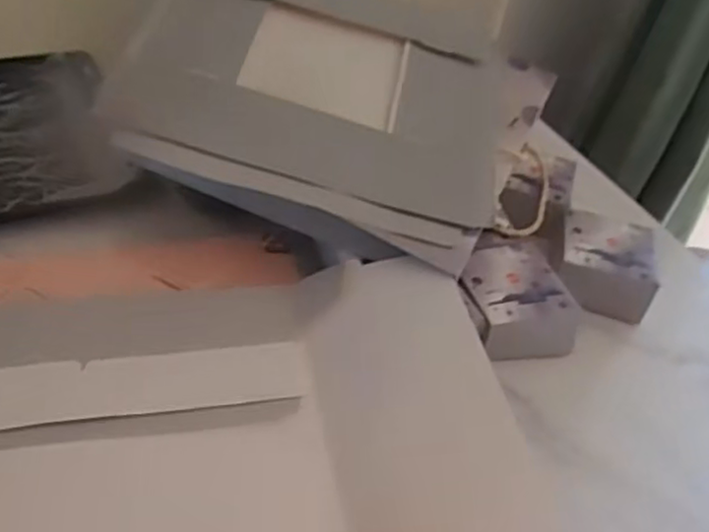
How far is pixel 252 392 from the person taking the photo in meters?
0.504

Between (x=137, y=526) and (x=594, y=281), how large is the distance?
1.372 ft

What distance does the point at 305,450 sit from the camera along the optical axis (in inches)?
18.96

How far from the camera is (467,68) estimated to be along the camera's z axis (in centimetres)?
74.6

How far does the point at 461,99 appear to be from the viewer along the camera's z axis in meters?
0.708

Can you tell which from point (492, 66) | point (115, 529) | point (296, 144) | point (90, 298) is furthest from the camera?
point (492, 66)

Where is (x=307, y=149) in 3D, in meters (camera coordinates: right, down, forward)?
(-0.042, -0.104, 0.629)

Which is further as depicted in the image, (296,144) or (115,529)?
(296,144)

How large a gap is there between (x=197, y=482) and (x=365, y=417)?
0.402 ft

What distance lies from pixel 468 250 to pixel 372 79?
211 mm

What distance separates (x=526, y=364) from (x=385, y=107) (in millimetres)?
270

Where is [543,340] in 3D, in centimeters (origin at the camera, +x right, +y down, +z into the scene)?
(15.4, 6.1, 58.0)

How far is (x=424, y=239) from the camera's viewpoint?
1.923 feet

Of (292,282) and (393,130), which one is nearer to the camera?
(292,282)

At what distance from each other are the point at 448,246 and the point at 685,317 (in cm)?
23.5

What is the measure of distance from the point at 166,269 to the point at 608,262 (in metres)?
0.383

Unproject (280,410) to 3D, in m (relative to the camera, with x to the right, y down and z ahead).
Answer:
(-0.053, 0.102, 0.499)

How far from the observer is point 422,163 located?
64.5 centimetres

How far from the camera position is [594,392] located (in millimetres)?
583

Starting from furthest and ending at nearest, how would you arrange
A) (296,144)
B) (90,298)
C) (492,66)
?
(492,66) → (296,144) → (90,298)

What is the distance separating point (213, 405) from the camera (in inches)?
19.45

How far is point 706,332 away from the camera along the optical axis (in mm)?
634

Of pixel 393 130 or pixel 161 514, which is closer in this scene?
pixel 161 514
